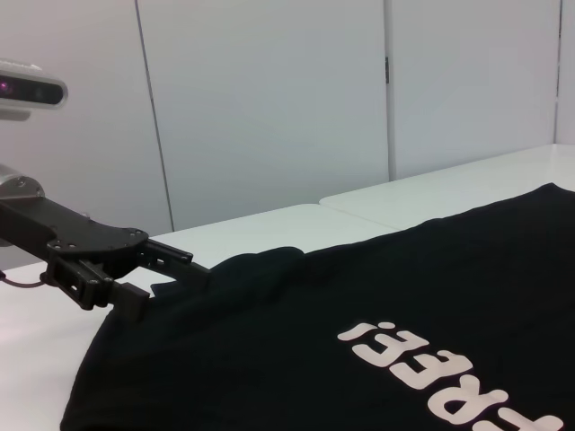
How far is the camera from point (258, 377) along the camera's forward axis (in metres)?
0.394

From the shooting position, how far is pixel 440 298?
1.621 ft

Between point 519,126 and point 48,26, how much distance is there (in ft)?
2.816

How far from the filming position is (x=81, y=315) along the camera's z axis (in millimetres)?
532

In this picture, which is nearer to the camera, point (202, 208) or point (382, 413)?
point (382, 413)

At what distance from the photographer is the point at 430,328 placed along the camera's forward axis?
17.49 inches

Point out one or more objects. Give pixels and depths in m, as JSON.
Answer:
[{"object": "shirt", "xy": [377, 296], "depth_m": 0.509}]

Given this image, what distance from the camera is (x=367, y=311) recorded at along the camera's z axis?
48.2cm

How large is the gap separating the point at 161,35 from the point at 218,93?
0.376 ft

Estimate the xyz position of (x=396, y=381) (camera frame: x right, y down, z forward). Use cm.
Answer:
(7.1, 11.3, 37.6)

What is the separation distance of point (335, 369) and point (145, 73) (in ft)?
1.827

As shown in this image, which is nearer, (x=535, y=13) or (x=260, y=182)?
(x=260, y=182)

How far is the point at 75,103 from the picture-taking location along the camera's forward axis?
756 millimetres

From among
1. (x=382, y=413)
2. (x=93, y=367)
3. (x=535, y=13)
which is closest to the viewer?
(x=382, y=413)

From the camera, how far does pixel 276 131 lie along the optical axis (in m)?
0.883

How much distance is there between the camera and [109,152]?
2.582 feet

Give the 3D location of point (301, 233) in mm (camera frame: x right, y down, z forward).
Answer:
(11, 21, 721)

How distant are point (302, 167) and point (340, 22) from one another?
241mm
